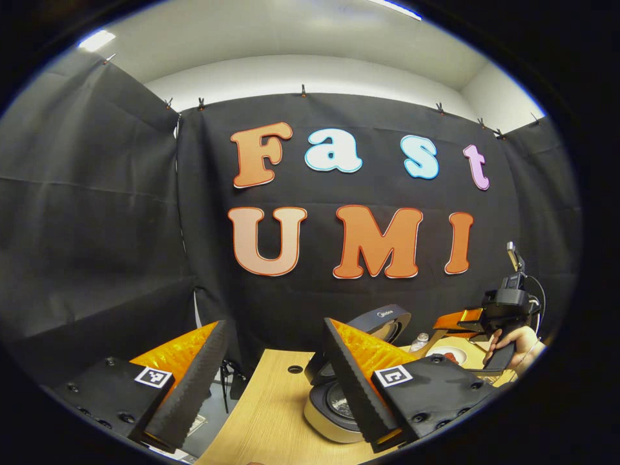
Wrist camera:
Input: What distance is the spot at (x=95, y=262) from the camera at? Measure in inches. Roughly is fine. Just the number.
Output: 13
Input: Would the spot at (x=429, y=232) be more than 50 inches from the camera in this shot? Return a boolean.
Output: False
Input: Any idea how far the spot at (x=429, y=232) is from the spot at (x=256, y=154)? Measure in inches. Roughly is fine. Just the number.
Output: 32
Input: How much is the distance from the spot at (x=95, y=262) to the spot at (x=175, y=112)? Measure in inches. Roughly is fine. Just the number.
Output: 39
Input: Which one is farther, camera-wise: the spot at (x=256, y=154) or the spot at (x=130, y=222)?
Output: spot at (x=256, y=154)
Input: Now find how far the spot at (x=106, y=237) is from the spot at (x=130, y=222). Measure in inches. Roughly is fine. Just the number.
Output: 5
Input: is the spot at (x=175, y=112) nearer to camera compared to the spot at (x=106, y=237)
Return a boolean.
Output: False
